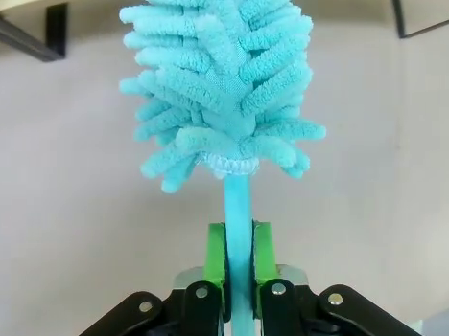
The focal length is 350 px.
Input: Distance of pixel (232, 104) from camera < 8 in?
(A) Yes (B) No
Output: (A)
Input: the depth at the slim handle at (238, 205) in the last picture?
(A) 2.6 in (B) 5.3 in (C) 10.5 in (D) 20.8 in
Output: (B)
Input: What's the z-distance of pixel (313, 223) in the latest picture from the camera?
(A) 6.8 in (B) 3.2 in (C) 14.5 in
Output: (C)
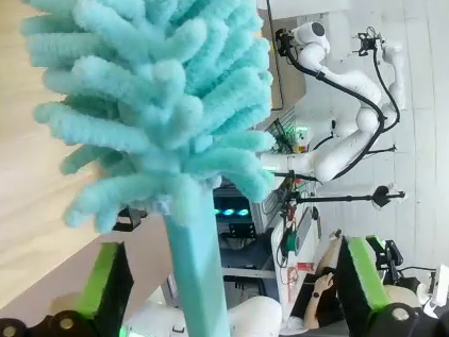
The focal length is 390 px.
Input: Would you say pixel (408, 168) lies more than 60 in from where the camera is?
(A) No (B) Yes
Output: (B)
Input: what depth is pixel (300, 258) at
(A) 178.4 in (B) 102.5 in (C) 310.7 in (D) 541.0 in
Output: (B)
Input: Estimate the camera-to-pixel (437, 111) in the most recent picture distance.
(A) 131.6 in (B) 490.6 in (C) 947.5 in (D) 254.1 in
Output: (A)
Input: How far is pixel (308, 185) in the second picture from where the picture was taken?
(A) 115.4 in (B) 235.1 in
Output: (A)
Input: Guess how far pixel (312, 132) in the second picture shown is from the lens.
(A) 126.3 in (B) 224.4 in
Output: (A)
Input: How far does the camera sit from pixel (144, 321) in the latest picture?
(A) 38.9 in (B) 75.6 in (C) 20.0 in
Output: (A)
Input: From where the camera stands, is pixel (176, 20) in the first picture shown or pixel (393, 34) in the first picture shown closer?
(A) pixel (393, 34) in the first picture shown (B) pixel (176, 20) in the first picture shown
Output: (B)
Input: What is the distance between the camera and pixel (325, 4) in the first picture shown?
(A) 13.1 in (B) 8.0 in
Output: (A)
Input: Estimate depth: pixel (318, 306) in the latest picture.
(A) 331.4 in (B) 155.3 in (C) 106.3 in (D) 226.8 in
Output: (C)
